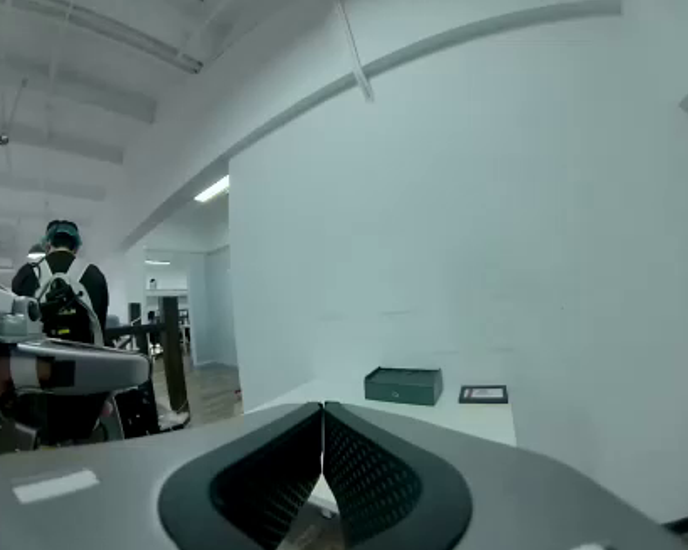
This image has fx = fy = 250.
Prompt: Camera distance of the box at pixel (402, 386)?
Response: Roughly 75.2 cm

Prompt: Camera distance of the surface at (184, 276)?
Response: Roughly 450.1 cm

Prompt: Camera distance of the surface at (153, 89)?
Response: Roughly 216.6 cm

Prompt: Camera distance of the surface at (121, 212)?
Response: Roughly 287.6 cm

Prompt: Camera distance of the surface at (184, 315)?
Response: Roughly 442.6 cm

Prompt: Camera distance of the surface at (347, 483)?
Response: Roughly 8.2 cm

